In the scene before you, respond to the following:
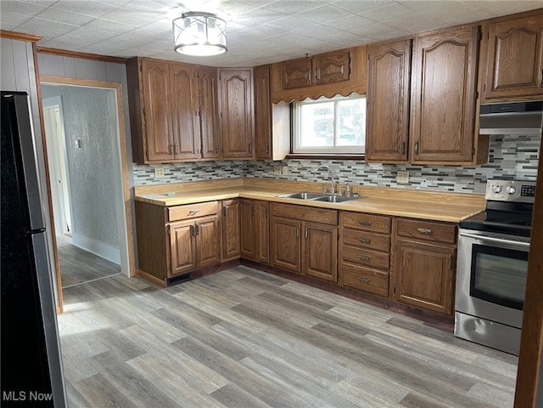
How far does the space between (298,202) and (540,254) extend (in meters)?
3.14

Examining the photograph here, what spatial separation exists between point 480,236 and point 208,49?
2.27 m

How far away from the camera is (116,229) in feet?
15.2

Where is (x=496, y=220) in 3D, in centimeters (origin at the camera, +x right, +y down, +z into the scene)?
(156, 11, 271)

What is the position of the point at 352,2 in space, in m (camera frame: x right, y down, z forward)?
(0.49, -1.22, 2.39)

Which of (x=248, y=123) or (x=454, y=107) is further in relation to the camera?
(x=248, y=123)

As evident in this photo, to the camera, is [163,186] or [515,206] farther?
[163,186]

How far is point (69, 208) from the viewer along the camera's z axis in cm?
612

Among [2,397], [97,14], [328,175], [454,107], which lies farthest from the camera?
[328,175]

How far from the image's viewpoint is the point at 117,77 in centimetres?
396

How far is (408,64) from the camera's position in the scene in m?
3.24

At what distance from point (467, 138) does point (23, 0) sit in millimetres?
3045

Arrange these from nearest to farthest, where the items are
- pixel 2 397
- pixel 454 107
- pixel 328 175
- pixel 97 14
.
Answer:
1. pixel 2 397
2. pixel 97 14
3. pixel 454 107
4. pixel 328 175

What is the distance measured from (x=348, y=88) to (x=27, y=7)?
99.8 inches

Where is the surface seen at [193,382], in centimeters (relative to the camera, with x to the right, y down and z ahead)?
(-47, 107, 236)

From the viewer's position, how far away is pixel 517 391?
74cm

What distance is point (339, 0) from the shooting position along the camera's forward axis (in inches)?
92.2

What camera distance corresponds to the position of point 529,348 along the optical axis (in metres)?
0.71

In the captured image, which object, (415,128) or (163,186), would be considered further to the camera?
(163,186)

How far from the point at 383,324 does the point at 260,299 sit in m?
1.10

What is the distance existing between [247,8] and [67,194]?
4852mm

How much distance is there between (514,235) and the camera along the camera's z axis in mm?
2521

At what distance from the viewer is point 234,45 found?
11.1ft
